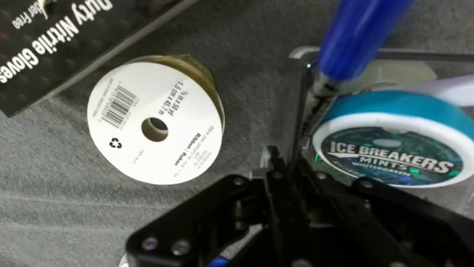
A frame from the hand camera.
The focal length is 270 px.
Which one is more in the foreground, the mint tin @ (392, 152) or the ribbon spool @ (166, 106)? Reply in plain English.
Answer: Weighing the mint tin @ (392, 152) against the ribbon spool @ (166, 106) for camera distance, the nearer is the mint tin.
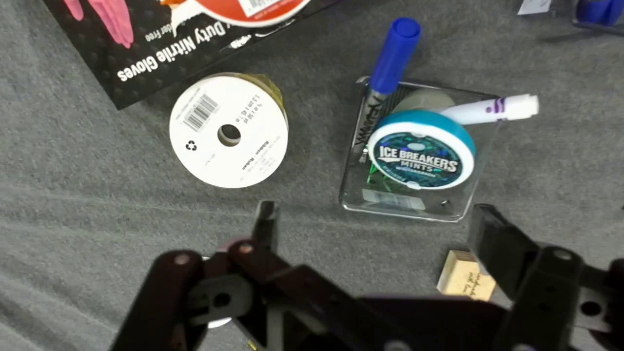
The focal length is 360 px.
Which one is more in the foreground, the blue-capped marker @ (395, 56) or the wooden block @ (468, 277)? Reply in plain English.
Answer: Weighing the blue-capped marker @ (395, 56) against the wooden block @ (468, 277) for camera distance, the nearer is the blue-capped marker.
